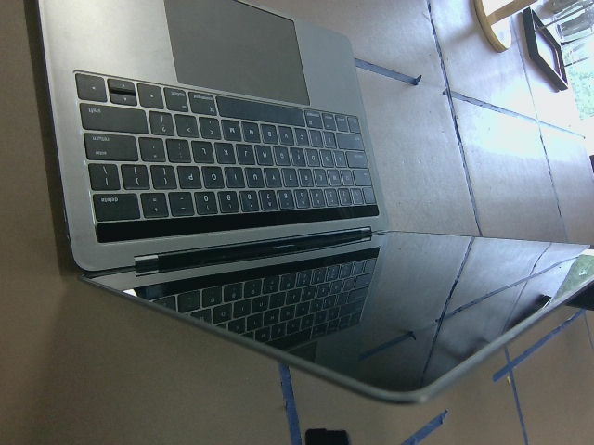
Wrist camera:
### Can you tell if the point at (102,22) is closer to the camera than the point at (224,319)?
Nope.

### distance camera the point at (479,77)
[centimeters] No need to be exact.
Approximately 73 cm.

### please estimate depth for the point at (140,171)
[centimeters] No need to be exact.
Approximately 27 cm.

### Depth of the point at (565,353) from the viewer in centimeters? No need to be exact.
Approximately 75 cm.

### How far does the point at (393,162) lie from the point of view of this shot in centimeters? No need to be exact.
Approximately 49 cm.

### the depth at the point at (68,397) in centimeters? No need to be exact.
Approximately 23 cm.

